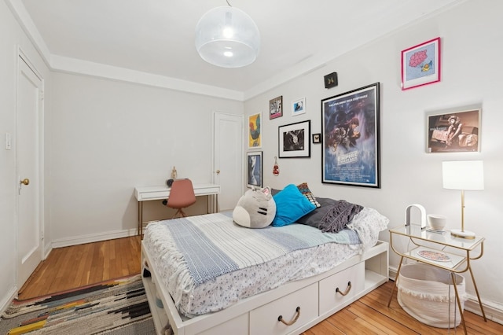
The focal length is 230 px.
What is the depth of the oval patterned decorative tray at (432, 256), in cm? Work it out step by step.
Opposite edges: (417, 252), (450, 259)
Physical size ≈ 25.0 cm
Size in pixels = √((450 − 417)² + (259 − 252)²) = 34 px
Distance = focal length × physical size ÷ size in pixels = 230 × 25.0 ÷ 34 = 169.1 cm
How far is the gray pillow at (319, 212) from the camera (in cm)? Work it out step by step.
Opposite edges: (296, 222), (337, 200)
Physical size ≈ 43.9 cm
Size in pixels = √((337 − 296)² + (222 − 200)²) = 47 px
Distance = focal length × physical size ÷ size in pixels = 230 × 43.9 ÷ 47 = 214.8 cm
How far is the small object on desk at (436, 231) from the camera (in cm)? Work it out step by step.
Opposite edges: (426, 229), (445, 232)
Physical size ≈ 15.3 cm
Size in pixels = √((445 − 426)² + (232 − 229)²) = 19 px
Distance = focal length × physical size ÷ size in pixels = 230 × 15.3 ÷ 19 = 185.2 cm
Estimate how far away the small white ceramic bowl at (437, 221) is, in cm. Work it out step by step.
Opposite edges: (427, 220), (446, 220)
Physical size ≈ 14.5 cm
Size in pixels = 446 − 427 = 19 px
Distance = focal length × physical size ÷ size in pixels = 230 × 14.5 ÷ 19 = 175.5 cm
